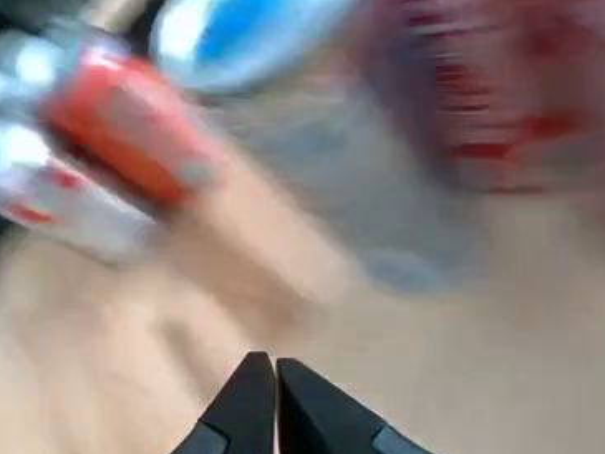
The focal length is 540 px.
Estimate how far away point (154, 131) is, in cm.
32.2
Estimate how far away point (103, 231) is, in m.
0.37
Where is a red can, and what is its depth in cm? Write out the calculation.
Pixel: (67, 77)
Endpoints: (78, 144), (132, 54)
Size in the image = sqrt((132 - 78)^2 + (144 - 54)^2) = 105 px
True size: about 6.2 cm
Distance from the camera = focal length * true size / size in the image = 540 * 6.2 / 105 = 31.9 cm
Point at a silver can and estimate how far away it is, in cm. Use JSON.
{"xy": [299, 60], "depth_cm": 11.4}
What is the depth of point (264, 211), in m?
0.34
